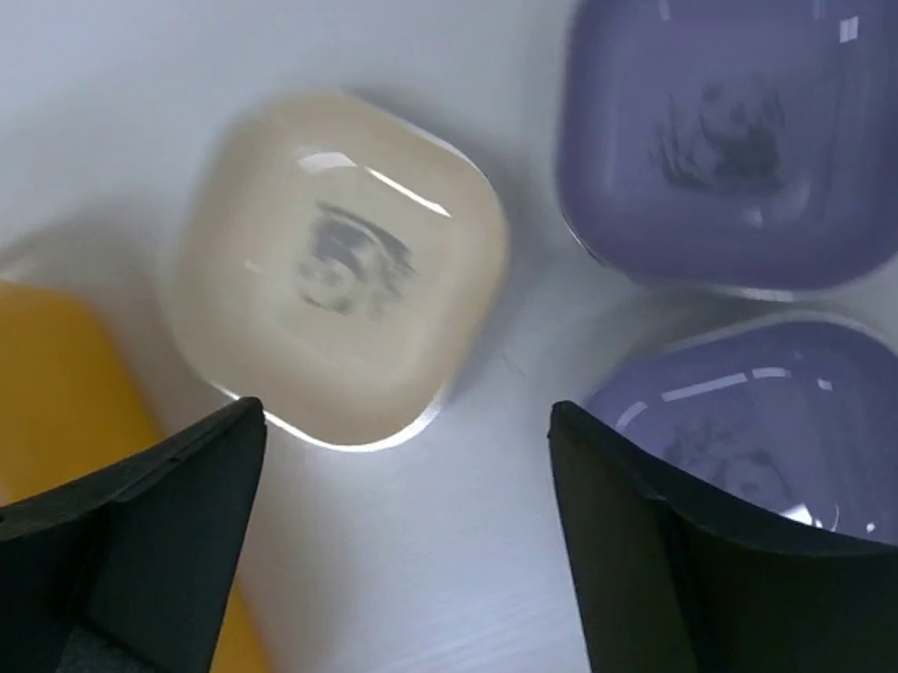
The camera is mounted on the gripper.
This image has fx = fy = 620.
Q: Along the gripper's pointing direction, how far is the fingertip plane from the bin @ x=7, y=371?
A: 6.1 cm
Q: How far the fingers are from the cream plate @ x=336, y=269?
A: 16.9 cm
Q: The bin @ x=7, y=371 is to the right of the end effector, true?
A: No
